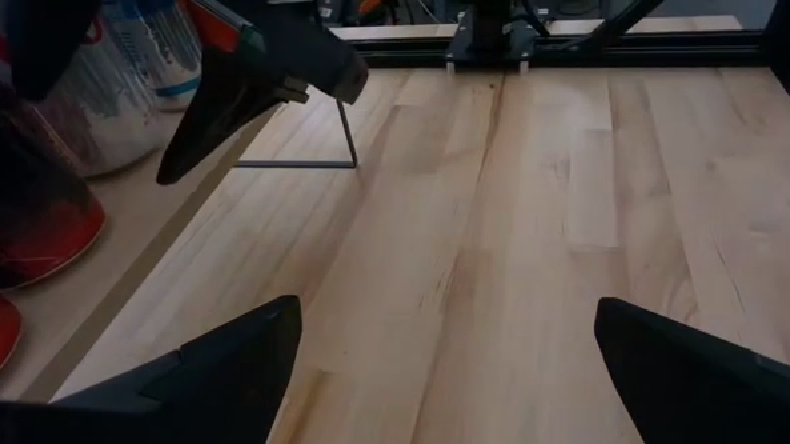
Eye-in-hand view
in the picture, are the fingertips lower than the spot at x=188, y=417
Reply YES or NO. NO.
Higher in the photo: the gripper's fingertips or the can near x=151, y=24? In the photo, the can near x=151, y=24 appears higher than the gripper's fingertips.
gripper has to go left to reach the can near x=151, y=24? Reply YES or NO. YES.
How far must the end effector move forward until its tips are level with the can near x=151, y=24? Roughly 0.218 m ahead of the tips.
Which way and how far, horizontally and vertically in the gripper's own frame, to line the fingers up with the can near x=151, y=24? Go 0.184 m to the left and 0.095 m up.
